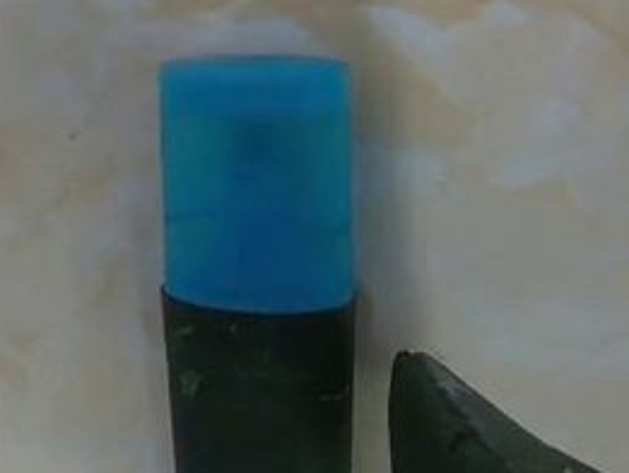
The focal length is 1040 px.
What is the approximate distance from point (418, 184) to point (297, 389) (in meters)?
0.033

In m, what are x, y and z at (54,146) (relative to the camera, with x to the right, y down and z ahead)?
(-0.040, -0.014, 0.156)

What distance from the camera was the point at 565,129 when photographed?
0.464 ft

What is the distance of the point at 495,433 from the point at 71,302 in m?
0.077

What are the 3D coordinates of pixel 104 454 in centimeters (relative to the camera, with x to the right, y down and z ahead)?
(-3.5, 3.6, 17.0)

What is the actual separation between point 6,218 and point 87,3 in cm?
3.7

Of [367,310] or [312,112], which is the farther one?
[367,310]

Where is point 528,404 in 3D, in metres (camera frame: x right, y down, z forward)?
(0.030, 0.024, 0.154)

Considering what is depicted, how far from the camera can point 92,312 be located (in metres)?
0.163

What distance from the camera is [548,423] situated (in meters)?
0.154

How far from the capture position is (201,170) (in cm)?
13.7

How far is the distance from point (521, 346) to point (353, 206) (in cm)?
3.1

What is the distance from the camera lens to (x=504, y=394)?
0.154 m

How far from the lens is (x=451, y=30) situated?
0.461ft

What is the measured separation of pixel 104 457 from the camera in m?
0.171

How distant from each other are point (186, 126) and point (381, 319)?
41 millimetres

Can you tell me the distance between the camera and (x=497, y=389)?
0.154 meters

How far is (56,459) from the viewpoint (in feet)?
0.566

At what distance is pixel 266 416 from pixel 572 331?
44mm
